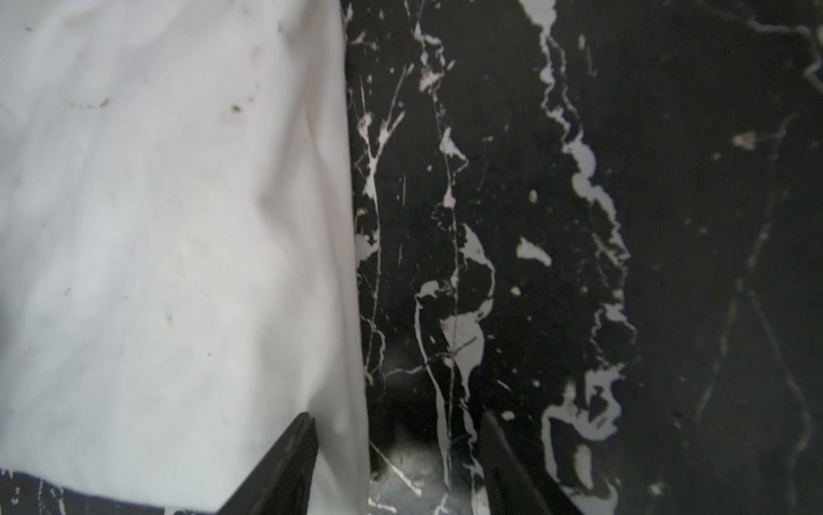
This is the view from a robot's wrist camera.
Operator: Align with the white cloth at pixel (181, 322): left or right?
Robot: Left for the white cloth.
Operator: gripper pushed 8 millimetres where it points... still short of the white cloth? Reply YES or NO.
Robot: YES
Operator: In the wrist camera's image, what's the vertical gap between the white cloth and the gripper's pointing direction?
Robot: Move 25 millimetres up.
